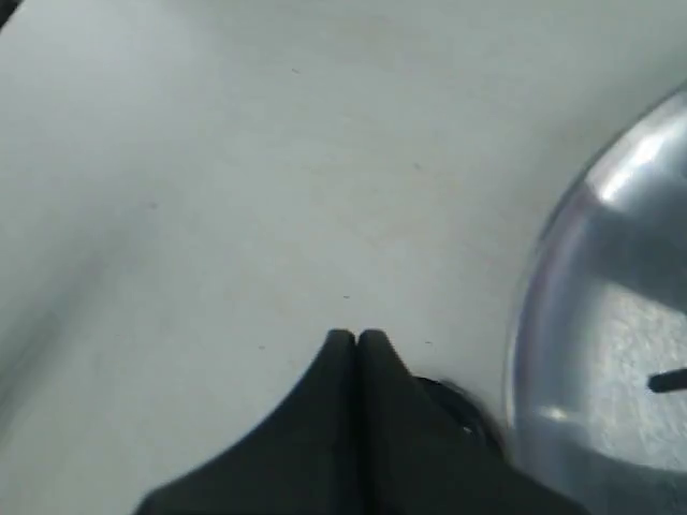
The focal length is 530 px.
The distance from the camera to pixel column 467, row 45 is 0.27 meters.
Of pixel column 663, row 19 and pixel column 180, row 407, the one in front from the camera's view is pixel column 663, row 19.
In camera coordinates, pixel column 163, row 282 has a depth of 0.32 meters.
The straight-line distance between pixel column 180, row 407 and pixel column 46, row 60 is 0.41 meters.
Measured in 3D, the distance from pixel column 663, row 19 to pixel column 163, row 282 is 0.29 meters.
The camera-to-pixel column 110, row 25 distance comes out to 0.48 meters.
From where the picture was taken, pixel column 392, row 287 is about 0.25 meters away.
